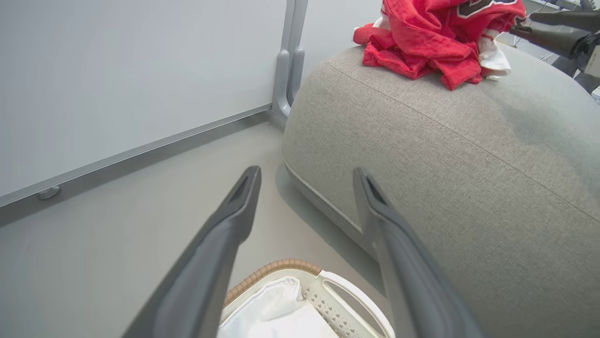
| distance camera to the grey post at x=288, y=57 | 619 millimeters |
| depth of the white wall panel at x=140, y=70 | 388 millimeters |
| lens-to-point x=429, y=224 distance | 295 millimeters |
